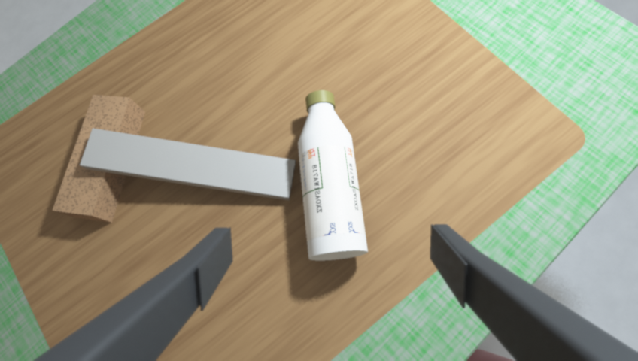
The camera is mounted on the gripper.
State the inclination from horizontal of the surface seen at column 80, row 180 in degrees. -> 0
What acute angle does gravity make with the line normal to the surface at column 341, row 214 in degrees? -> 18
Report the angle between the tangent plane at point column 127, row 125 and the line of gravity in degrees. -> 0
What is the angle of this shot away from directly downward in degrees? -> 19
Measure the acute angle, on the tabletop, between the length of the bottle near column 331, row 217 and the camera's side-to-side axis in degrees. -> 84
